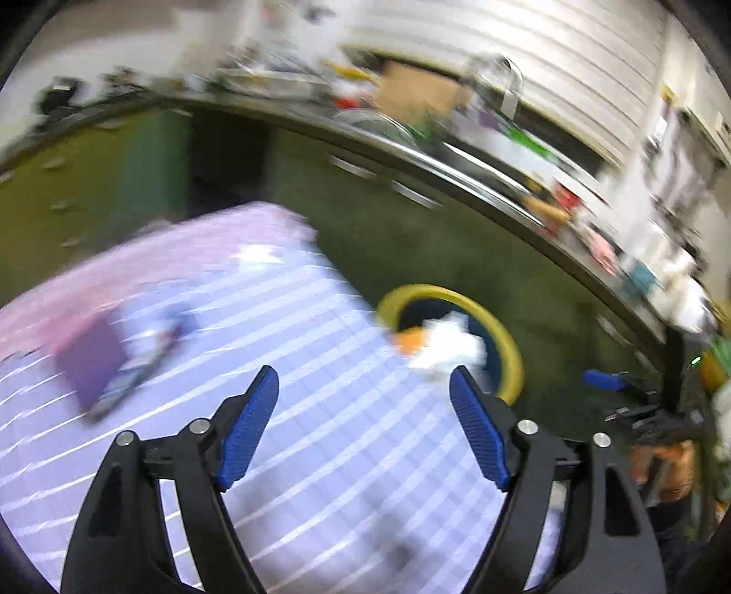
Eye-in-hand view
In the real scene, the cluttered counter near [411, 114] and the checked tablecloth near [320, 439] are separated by 112.6 centimetres, point to point.
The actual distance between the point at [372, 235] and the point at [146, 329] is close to 61.8 centimetres.
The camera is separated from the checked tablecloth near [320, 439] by 20.3 centimetres.
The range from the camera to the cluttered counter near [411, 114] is 91.9 centimetres.
